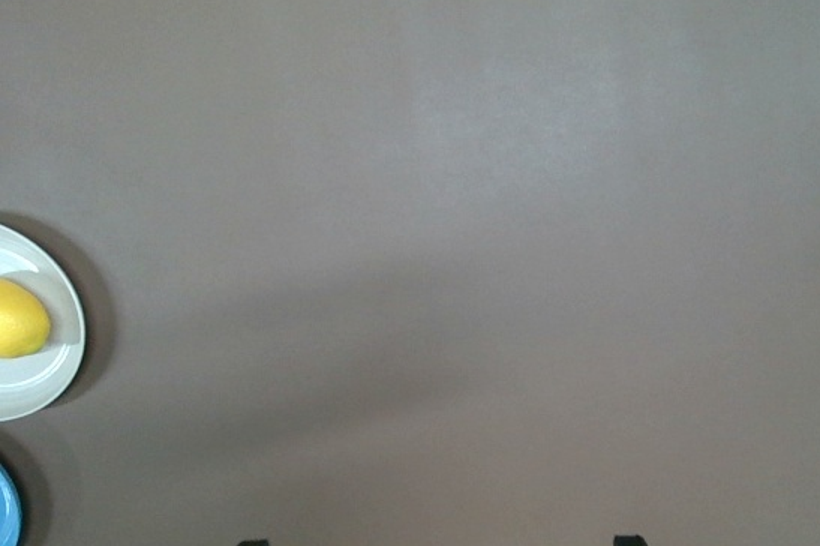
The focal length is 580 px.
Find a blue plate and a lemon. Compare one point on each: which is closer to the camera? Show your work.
Blue plate: at (8, 495), depth ≈ 59.0 cm
Lemon: at (24, 320), depth ≈ 52.5 cm
Depths: 52.5 < 59.0
Answer: lemon
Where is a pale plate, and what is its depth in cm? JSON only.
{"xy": [38, 377], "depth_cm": 56.7}
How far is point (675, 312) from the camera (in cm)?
61.6
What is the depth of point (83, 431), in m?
0.597
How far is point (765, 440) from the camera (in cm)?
65.8
